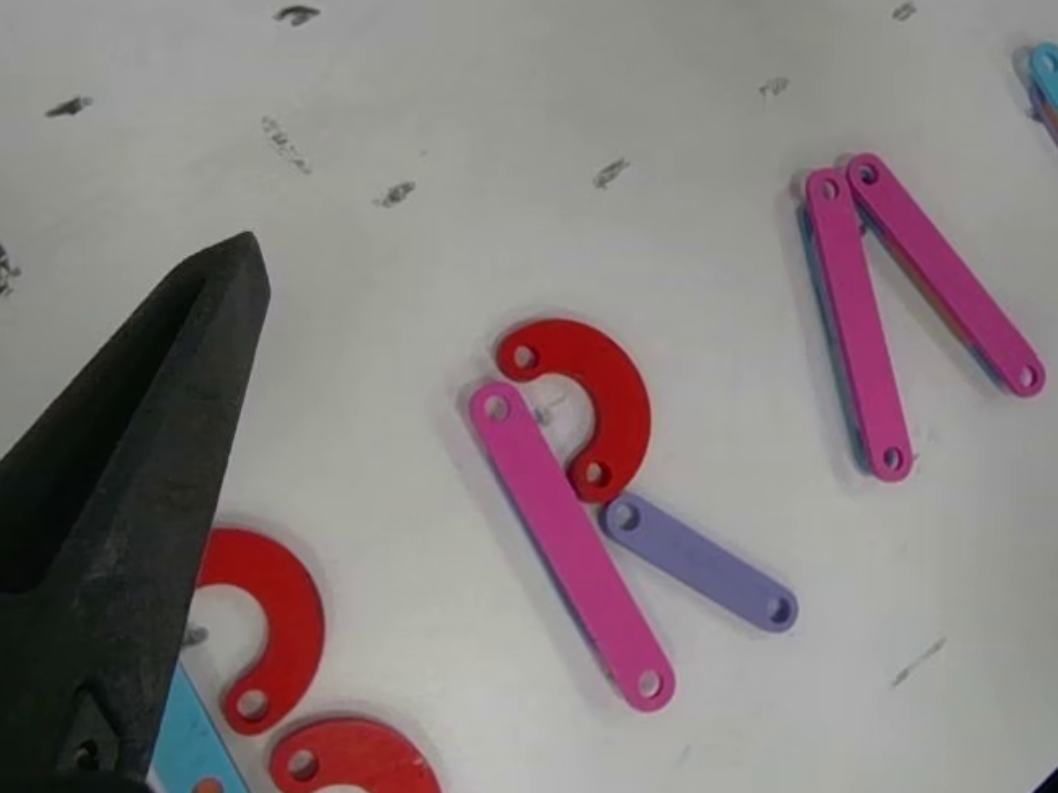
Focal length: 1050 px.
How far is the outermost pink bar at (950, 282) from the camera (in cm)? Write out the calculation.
Real span ~ 13.1 cm
Edges: (849, 159), (1039, 391)
Span in pixels = sqrt((1039 - 849)**2 + (391 - 159)**2) = 300 px
Distance from the camera = focal length * real span / span in pixels = 1050 * 13.1 / 300 = 45.9 cm
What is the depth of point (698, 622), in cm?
39.4
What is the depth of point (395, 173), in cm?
38.7
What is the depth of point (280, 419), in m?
0.36
